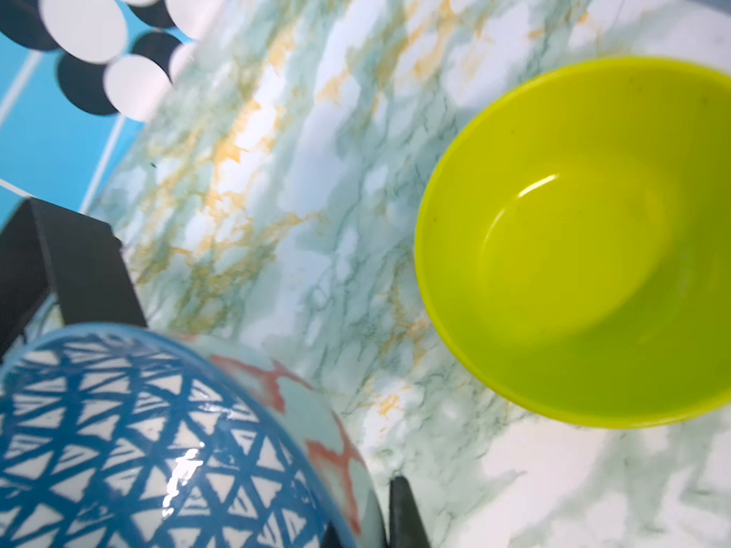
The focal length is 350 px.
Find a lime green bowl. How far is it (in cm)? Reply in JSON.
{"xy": [628, 231], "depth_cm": 14.6}
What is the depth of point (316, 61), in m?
0.24
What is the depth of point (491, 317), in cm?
15.8
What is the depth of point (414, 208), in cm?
19.3
